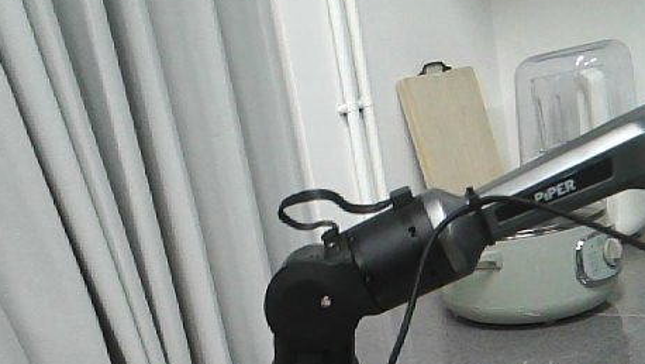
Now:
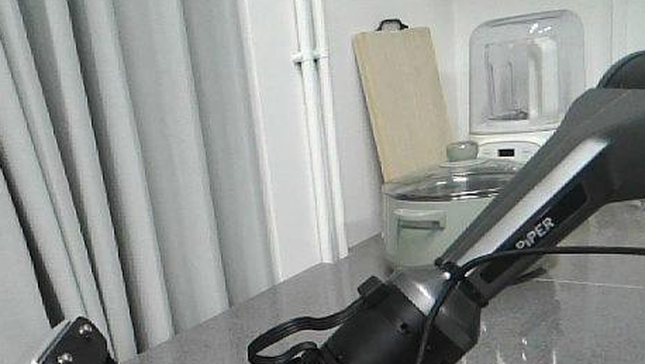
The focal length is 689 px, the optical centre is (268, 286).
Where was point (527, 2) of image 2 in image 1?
[571, 33]
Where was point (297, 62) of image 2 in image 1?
[343, 113]
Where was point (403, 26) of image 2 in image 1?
[446, 67]
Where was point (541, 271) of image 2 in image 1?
[606, 305]
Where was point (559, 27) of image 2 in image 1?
[606, 57]
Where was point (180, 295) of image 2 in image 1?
[241, 347]
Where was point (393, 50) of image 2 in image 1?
[437, 91]
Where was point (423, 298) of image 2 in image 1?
moved
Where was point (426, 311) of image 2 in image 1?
moved
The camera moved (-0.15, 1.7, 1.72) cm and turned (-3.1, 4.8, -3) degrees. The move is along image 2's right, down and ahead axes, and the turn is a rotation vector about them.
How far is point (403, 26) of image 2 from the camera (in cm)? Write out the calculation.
Same point in image 1: (446, 67)
Lens distortion: small
Corrected for the turn = (446, 67) rotated by (3.1, -4.8, 3) degrees = (400, 38)
Disparity in y = 38 - 26 = 12 px
Pixels from centre = 38 - 286 = -248 px
Depth = (focal length * move down - pixels from centre * move ahead) / disparity = (689 * 1.7 - (-248) * 1.72) / 12 = (1171.3 - (-426.56)) / 12 = 1597.86 / 12 = 133.2 cm
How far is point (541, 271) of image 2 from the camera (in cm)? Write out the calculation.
Same point in image 1: (606, 305)
Lens distortion: small
Corrected for the turn = (606, 305) rotated by (3.1, -4.8, 3) degrees = (536, 283)
Disparity in y = 283 - 271 = 12 px
Pixels from centre = 283 - 286 = -3 px
Depth = (focal length * move down - pixels from centre * move ahead) / disparity = (689 * 1.7 - (-3) * 1.72) / 12 = (1171.3 - (-5.16)) / 12 = 1176.46 / 12 = 98.0 cm
